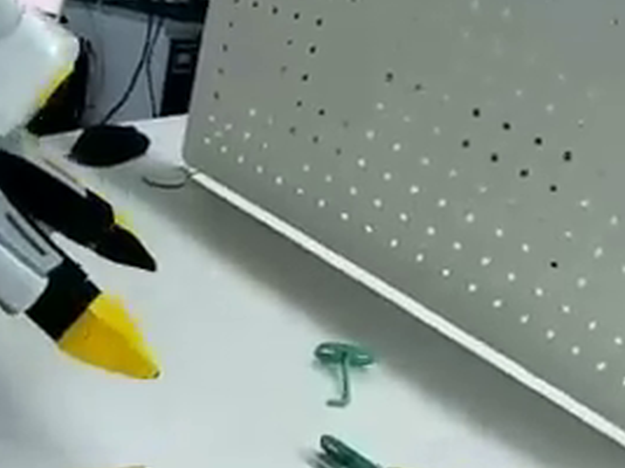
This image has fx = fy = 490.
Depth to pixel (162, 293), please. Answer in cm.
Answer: 35.8 cm
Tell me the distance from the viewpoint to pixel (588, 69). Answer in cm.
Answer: 29.4 cm
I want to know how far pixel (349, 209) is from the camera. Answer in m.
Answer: 0.438 m
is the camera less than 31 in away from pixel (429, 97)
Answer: yes
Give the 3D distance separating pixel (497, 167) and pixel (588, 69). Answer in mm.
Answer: 103 mm
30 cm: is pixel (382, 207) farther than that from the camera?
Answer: yes
